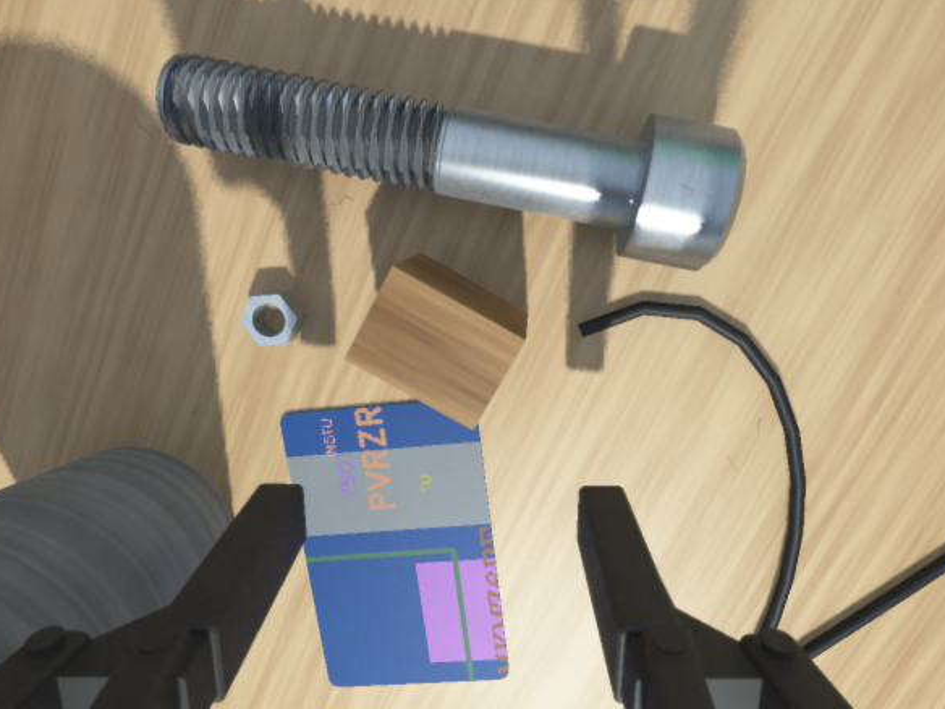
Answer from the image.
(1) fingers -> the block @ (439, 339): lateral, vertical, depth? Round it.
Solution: left: 0.00 m, up: 0.04 m, forward: 0.00 m
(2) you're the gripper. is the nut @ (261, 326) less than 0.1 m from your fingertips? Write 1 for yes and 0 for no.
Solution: 1
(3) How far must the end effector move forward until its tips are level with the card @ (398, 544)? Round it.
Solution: approx. 0.03 m
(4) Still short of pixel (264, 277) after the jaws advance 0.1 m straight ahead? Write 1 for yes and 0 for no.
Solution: 0
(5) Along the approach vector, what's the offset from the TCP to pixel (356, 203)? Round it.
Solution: approx. 0.04 m
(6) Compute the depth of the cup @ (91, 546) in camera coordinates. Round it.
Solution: approx. 0.12 m
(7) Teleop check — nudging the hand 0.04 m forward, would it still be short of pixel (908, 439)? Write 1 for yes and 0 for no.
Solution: 0
